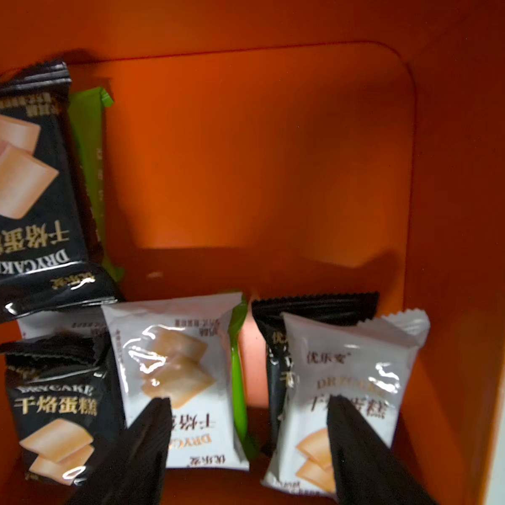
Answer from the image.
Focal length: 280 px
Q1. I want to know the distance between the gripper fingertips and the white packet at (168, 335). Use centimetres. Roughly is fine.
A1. 4

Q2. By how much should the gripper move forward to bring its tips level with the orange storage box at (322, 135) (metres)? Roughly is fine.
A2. 0.06

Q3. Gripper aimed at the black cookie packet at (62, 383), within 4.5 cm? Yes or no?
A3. no

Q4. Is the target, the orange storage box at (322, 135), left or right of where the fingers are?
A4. right

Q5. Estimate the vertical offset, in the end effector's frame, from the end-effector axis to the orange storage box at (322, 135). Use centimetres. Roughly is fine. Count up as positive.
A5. 7

